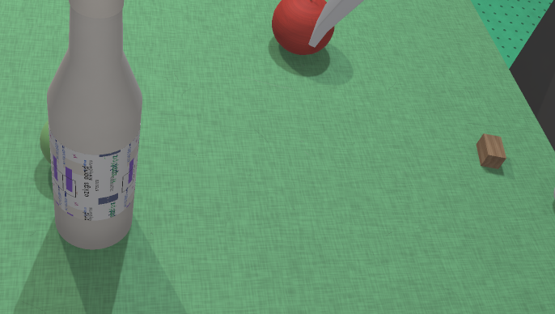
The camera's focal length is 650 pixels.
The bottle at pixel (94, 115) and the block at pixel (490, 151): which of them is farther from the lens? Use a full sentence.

Of the bottle at pixel (94, 115) and the block at pixel (490, 151), the camera is farther from the block.

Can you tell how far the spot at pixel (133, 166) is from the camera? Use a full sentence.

From the lens, the spot at pixel (133, 166) is about 45.9 centimetres away.

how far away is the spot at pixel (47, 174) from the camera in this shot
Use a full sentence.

The camera is separated from the spot at pixel (47, 174) by 54.1 centimetres.

